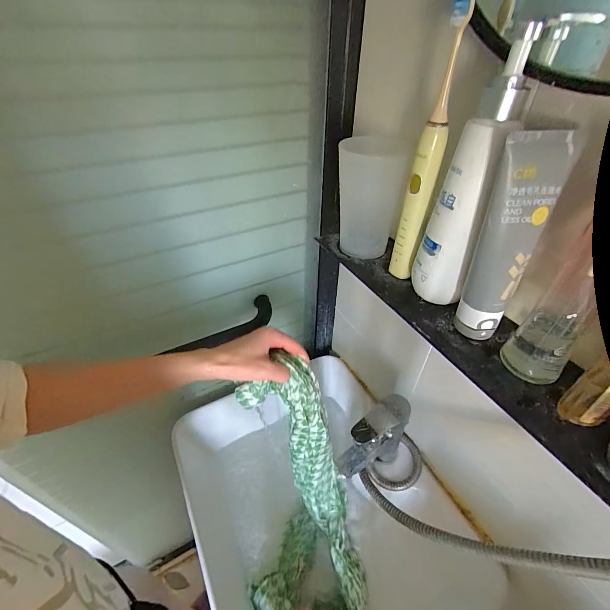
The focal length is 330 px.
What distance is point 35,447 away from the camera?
23.44 inches

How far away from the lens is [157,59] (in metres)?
0.281

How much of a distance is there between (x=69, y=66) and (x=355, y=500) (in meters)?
0.681

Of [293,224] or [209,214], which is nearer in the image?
[209,214]

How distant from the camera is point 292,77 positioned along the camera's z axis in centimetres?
33.9

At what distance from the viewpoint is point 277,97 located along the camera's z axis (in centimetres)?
34.9

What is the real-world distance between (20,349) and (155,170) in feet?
0.821

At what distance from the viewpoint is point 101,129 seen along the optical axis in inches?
11.94

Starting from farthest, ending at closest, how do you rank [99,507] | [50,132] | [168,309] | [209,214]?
[99,507] → [168,309] → [209,214] → [50,132]

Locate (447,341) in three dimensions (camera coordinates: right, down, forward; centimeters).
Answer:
(13.0, 3.3, 29.8)

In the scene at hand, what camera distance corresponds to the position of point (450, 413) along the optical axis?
435mm

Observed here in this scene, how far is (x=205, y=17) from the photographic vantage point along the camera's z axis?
0.268m

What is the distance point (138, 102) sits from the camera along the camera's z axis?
30.0 centimetres

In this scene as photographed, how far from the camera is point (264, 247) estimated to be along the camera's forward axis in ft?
1.598

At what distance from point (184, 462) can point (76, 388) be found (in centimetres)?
34.0

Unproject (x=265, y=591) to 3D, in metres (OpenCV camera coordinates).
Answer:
(-0.056, 0.403, 0.458)

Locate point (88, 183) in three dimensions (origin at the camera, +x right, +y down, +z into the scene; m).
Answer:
(-0.220, -0.124, 0.331)

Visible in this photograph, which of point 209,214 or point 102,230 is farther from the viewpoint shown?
point 209,214

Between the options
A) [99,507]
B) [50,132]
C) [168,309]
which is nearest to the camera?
[50,132]

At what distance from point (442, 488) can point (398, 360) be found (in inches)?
7.89

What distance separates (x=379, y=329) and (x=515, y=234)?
0.315m

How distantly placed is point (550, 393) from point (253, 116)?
38.4 centimetres
